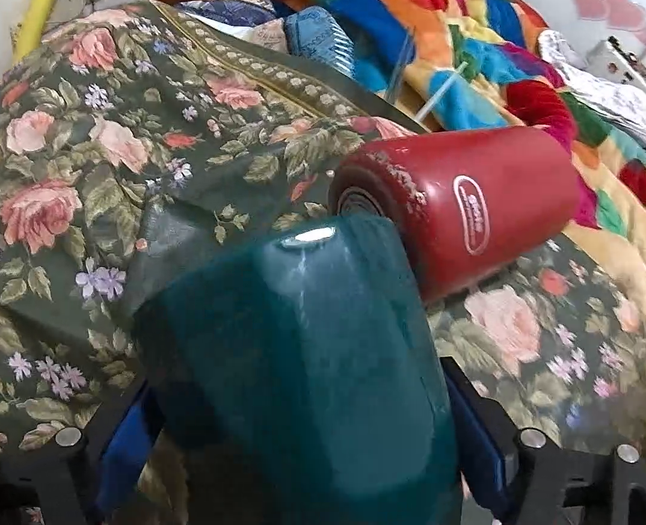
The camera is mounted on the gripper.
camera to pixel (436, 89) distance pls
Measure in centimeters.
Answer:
36.2 cm.
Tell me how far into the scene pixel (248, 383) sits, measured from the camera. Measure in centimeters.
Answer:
6.5 cm.
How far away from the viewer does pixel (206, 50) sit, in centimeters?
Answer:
35.4 cm.
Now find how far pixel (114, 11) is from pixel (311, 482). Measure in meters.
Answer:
0.420 m.
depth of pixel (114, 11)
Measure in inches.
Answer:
10.6 in.
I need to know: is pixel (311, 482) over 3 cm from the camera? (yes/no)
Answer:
Yes.
